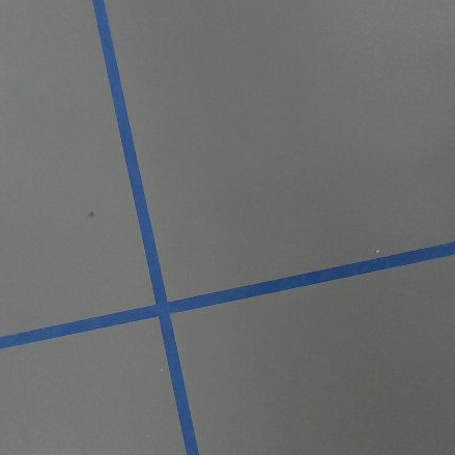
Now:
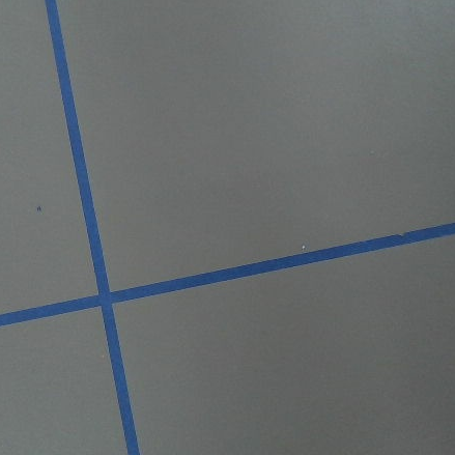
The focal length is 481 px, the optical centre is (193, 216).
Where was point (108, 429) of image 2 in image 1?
[169, 447]
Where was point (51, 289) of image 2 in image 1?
[106, 299]
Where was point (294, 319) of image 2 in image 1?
[369, 330]
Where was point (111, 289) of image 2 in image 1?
[169, 299]
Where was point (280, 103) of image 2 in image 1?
[347, 94]
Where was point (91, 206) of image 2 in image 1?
[146, 211]
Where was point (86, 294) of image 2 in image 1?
[143, 304]
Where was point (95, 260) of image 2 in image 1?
[152, 268]
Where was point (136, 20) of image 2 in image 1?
[188, 11]
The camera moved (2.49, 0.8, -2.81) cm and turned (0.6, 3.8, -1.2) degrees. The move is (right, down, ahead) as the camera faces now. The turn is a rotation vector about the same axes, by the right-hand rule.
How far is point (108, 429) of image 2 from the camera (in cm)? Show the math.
Match in image 1: (169, 447)
Lens distortion: small
With the camera's turn undone = (169, 447) rotated by (-0.6, -3.8, 1.2) degrees = (132, 454)
Disparity in y = 454 - 429 = 25 px
Pixels from centre = 454 - 216 = 238 px
Depth = (focal length × move down - pixels from centre × move ahead) / disparity = (481 × 0.8 - 238 × (-2.81)) / 25 = (384.8 - (-668.78)) / 25 = 1053.58 / 25 = 42.1 cm
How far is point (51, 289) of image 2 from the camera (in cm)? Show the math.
Match in image 1: (106, 299)
Lens distortion: small
With the camera's turn undone = (106, 299) rotated by (-0.6, -3.8, 1.2) degrees = (71, 303)
Disparity in x = 71 - 51 = 20 px
Pixels from centre = 71 - 193 = -122 px
Depth = (focal length × move right - pixels from centre × move ahead) / disparity = (481 × 2.49 - (-122) × (-2.81)) / 20 = (1197.69 - 342.82) / 20 = 854.87 / 20 = 42.7 cm
